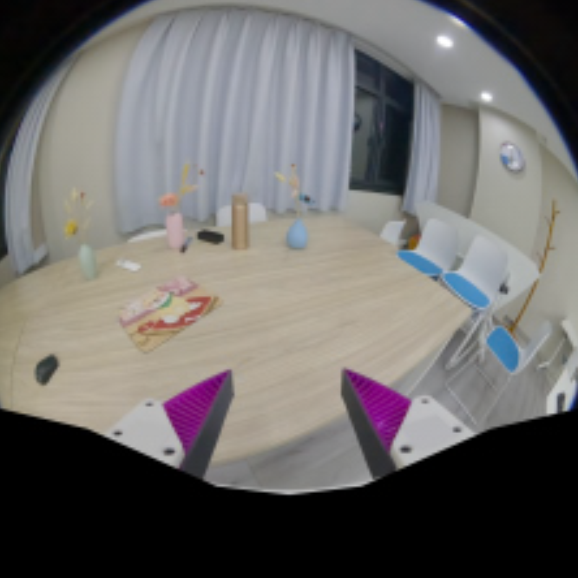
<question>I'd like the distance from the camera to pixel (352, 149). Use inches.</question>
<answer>That's 69.8 in.</answer>
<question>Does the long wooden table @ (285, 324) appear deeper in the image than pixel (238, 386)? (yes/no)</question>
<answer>yes</answer>
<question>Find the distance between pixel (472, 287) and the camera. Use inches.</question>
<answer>52.0 in.</answer>
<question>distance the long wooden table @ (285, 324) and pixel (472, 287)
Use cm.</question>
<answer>It's about 162.4 cm.</answer>
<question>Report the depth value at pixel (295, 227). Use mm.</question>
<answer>855 mm from the camera.</answer>
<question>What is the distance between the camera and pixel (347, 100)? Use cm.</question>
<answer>Its depth is about 126.4 cm.</answer>
